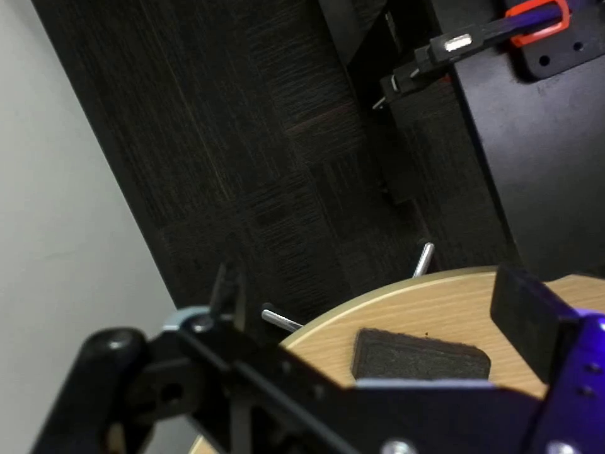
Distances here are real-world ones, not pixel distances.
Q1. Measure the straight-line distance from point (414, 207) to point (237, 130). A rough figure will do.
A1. 49 centimeters

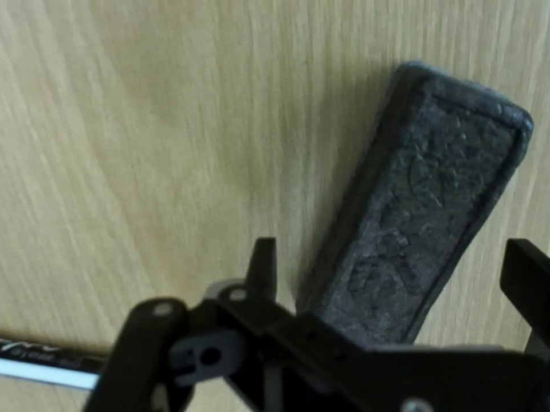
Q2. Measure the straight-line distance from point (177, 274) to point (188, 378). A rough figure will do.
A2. 10 centimeters

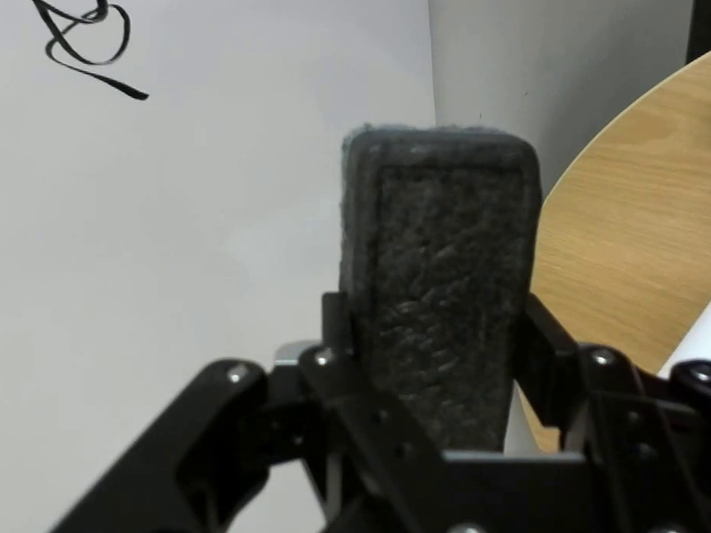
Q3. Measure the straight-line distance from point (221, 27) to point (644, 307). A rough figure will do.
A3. 47 centimeters

